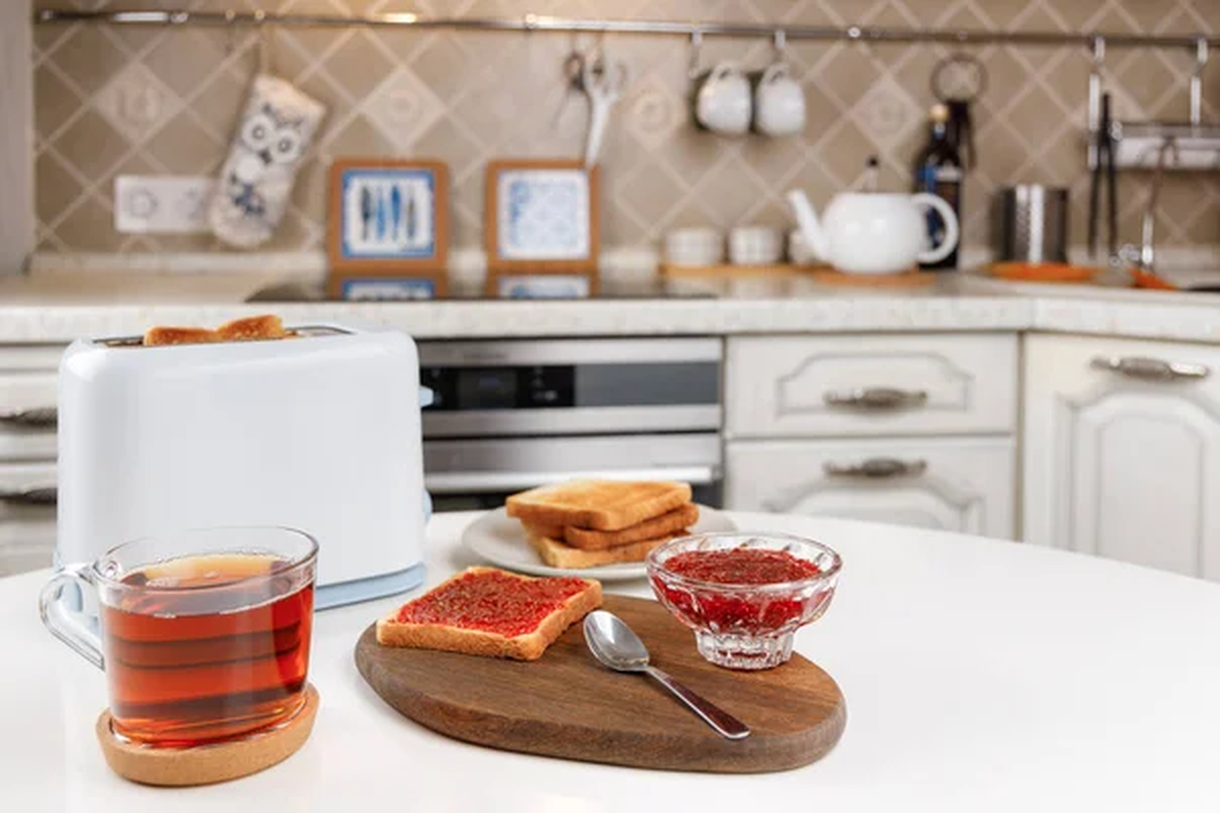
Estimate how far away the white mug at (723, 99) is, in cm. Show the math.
Edge pixels: (723, 63), (723, 135)
Physical span ≈ 13.7 cm
Span in pixels = 135 - 63 = 72 px
Focal length ≈ 1440 px
Distance = focal length * physical span / span in pixels = 1440 * 13.7 / 72 = 274.0 cm
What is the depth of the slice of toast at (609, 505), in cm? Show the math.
Edge pixels: (506, 503), (692, 503)
Physical span ≈ 13.5 cm
Span in pixels = 692 - 506 = 186 px
Distance = focal length * physical span / span in pixels = 1440 * 13.5 / 186 = 104.5 cm
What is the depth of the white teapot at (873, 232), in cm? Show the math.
Edge pixels: (799, 231), (959, 234)
Physical span ≈ 28.5 cm
Span in pixels = sqrt((959 - 799)^2 + (234 - 231)^2) = 160 px
Distance = focal length * physical span / span in pixels = 1440 * 28.5 / 160 = 256.5 cm
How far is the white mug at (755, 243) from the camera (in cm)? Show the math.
Edge pixels: (727, 245), (784, 245)
Physical span ≈ 10.9 cm
Span in pixels = 784 - 727 = 57 px
Distance = focal length * physical span / span in pixels = 1440 * 10.9 / 57 = 275.4 cm
